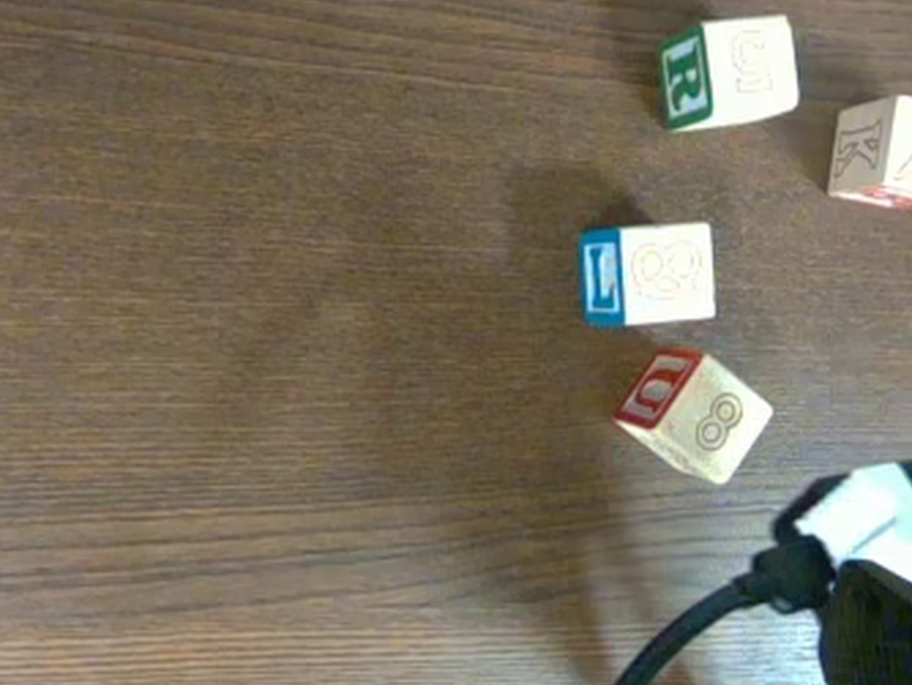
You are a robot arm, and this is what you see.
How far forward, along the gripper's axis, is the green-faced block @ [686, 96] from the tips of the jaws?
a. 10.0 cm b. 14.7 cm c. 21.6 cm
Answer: c.
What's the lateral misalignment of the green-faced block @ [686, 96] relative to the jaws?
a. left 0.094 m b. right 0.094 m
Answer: b.
